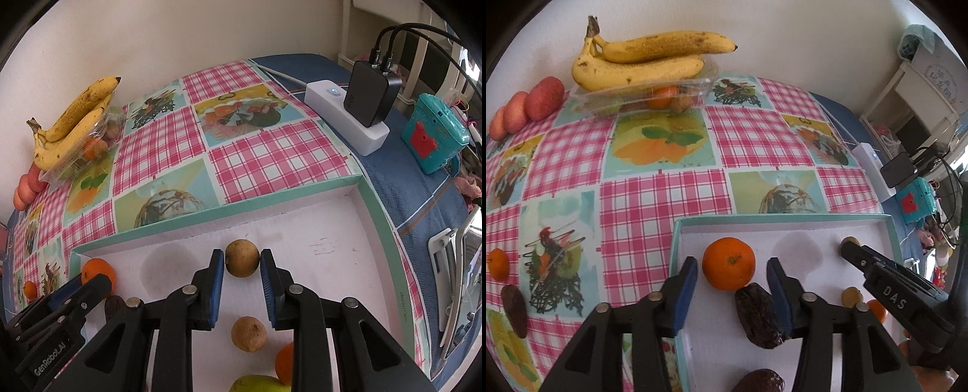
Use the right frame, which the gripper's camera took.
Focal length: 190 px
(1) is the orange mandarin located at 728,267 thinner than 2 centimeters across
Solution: no
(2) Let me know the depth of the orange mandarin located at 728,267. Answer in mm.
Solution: 118 millimeters
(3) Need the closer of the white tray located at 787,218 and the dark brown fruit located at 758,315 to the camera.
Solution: the dark brown fruit
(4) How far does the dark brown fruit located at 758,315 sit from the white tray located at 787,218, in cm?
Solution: 8.3 centimeters
